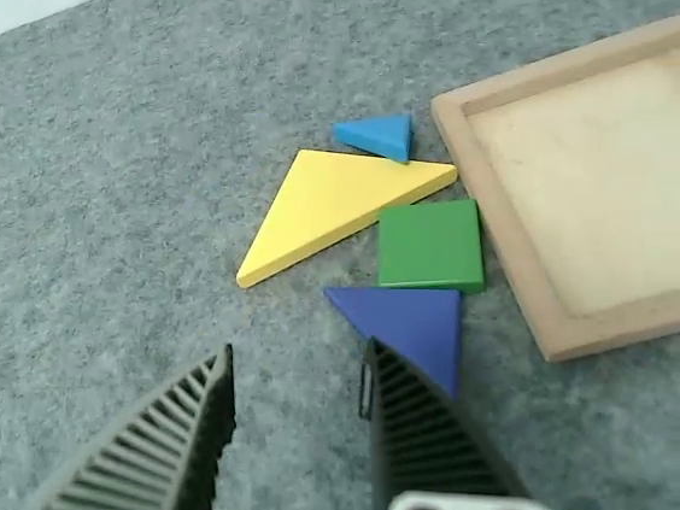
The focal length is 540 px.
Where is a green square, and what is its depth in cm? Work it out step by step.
Position in the image: (431, 242)
Edge pixels: (377, 245), (481, 245)
Apparent size = 481 − 377 = 104 px
True size ≈ 3.4 cm
Distance from the camera = focal length × true size ÷ apparent size = 540 × 3.4 ÷ 104 = 17.7 cm
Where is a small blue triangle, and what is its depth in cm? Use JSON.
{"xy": [376, 134], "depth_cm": 21.2}
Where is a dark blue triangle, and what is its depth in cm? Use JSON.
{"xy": [409, 329], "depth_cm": 16.6}
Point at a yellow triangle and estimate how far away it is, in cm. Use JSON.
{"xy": [330, 200], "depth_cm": 20.7}
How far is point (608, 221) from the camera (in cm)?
17.4
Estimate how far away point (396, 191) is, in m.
0.201
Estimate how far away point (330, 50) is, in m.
0.255
